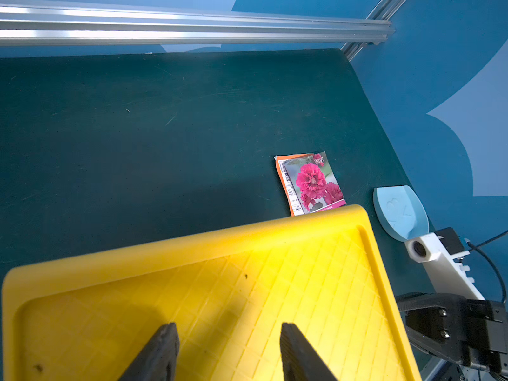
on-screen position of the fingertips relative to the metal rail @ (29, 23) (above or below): Below.
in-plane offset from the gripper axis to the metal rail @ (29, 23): Left: 238 mm / up: 151 mm.
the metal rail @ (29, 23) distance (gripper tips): 380 mm.
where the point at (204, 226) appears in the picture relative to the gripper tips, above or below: Above.
